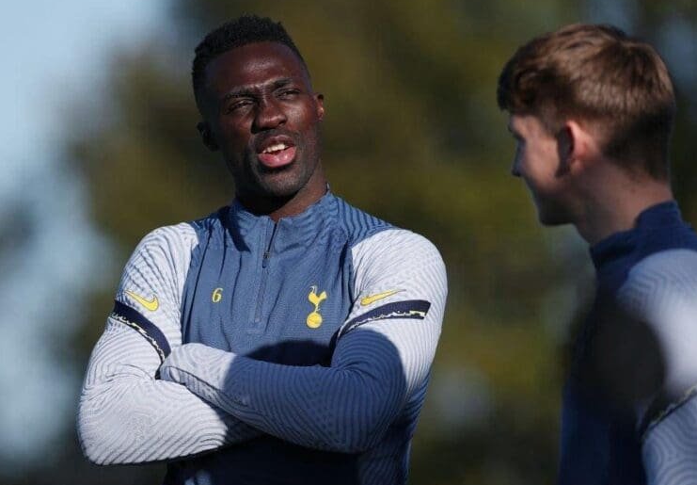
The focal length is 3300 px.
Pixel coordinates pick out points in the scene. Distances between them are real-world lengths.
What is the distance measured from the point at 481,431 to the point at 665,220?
20.4m

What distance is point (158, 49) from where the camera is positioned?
101ft

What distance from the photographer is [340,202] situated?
29.8 feet

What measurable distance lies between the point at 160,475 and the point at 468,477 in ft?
9.13

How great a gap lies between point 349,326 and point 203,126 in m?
1.34

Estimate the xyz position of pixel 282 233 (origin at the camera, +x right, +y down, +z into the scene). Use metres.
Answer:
(-0.18, -0.03, 8.81)

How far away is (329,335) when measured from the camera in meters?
8.39

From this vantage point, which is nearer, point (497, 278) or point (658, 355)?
point (658, 355)

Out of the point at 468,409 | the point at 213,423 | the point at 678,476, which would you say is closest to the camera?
the point at 678,476

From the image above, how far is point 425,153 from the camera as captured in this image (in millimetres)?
28882

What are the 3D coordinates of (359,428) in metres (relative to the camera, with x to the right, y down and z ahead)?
(0.03, 0.45, 7.88)

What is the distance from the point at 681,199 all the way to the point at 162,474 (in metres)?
4.94

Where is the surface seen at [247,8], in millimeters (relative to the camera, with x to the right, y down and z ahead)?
(-922, -2146, 30189)

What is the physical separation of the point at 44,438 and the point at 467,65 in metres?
5.00

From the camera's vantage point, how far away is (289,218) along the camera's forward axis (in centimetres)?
884

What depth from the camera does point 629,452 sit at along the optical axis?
6069 mm

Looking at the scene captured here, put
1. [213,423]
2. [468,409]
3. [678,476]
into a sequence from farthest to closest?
[468,409] > [213,423] > [678,476]

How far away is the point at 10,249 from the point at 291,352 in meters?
23.1

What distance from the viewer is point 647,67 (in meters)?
6.38

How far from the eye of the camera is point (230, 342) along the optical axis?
8.45 meters

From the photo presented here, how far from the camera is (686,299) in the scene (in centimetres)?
588

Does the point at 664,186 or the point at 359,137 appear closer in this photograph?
the point at 664,186

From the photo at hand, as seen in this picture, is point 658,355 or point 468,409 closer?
point 658,355
